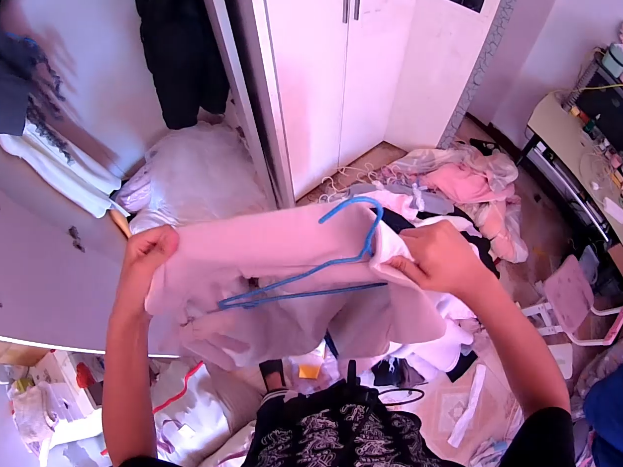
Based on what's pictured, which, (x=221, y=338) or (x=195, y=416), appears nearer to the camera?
(x=221, y=338)

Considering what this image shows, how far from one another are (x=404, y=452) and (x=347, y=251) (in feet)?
0.859

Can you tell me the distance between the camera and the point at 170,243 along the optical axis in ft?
1.030

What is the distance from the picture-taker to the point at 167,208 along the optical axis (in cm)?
143.1

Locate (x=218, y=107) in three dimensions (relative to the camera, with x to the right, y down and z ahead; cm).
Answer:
(-31.2, -43.5, 94.8)

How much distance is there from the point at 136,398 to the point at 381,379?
1388mm

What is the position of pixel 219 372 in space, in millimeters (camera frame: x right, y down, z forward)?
(-443, 668, 1321)

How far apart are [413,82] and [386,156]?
61.4cm

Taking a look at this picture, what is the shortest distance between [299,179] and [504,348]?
1.319 metres

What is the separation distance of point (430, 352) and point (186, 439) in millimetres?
1226

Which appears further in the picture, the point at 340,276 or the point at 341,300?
the point at 341,300

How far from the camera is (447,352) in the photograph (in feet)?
4.500

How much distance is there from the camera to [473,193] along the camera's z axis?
163.3cm

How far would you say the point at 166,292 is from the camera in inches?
12.83

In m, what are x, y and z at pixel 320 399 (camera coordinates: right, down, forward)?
(0.018, 0.294, 0.488)

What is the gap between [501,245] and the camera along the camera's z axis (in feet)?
5.190

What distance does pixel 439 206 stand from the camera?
1603 mm

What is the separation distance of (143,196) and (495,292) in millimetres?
1504

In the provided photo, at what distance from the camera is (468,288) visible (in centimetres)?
33.8

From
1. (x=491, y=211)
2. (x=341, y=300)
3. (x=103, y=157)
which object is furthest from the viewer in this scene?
(x=491, y=211)

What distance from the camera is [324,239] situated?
363mm

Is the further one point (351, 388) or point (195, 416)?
point (195, 416)

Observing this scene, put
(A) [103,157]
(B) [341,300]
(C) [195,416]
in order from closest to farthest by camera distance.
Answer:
(B) [341,300] → (C) [195,416] → (A) [103,157]
